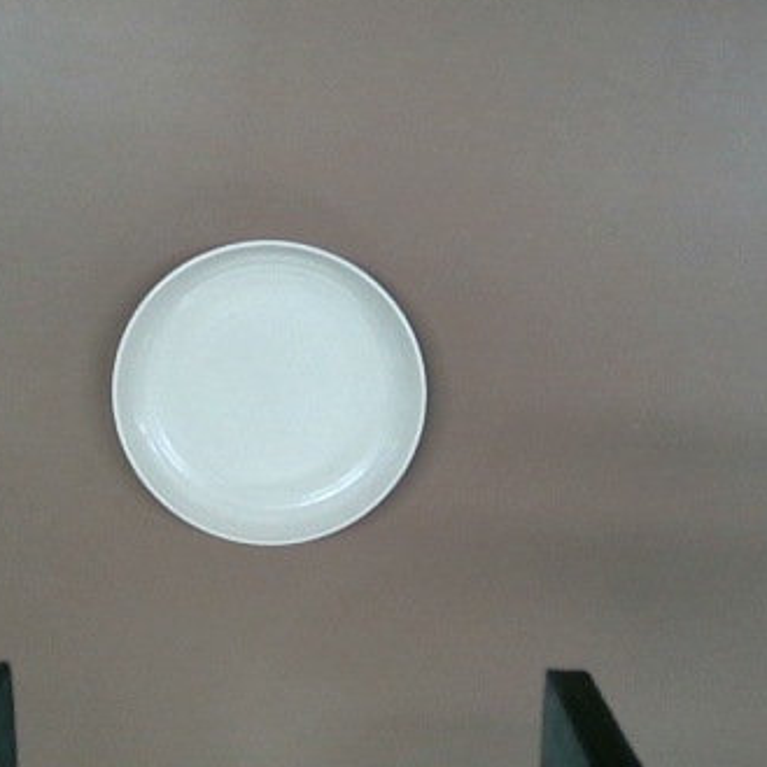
How wide should I open the fingers to get around the beige plate in centimetres? Tell me briefly.
Somewhere near 20.1 centimeters.

Depth reading at the beige plate in centimetres? Tell me briefly.
59.2 centimeters, roughly.

